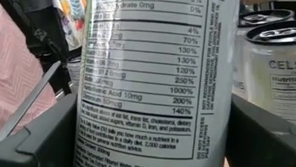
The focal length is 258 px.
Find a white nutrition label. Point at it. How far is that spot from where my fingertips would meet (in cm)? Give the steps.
Where the fingertips would meet: pixel (149, 105), depth ≈ 10.9 cm
White nutrition label: pixel (152, 82), depth ≈ 6.7 cm
Ahead = object depth − fingertip depth = 6.7 − 10.9 = -4.2 cm
Right of the fingertips ≈ -0.3 cm
Down from the fingertips ≈ -1.3 cm
Straight-line distance = √(ahead² + right² + down²) = √((-4.2)² + (-0.3)² + (-1.3)²) = 4.4 cm
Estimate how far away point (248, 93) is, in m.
0.195
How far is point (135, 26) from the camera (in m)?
0.068
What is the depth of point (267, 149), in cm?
7.0
